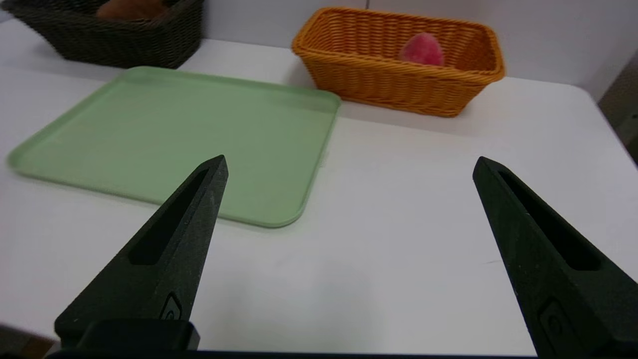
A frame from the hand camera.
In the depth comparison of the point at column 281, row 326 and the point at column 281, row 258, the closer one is the point at column 281, row 326.
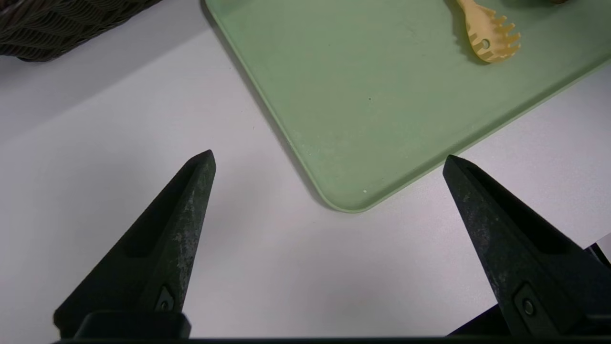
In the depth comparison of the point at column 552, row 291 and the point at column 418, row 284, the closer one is the point at column 552, row 291.
